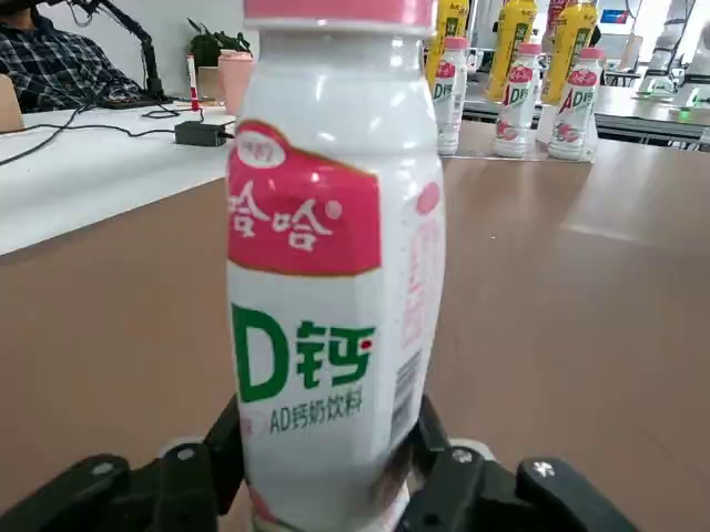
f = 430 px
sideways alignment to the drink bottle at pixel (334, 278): 0.5 centimetres right
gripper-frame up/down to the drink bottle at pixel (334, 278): 5.9 centimetres up
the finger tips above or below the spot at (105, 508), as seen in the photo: above
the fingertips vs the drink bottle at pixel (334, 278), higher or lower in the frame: lower
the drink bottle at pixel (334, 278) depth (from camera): 8.1 centimetres
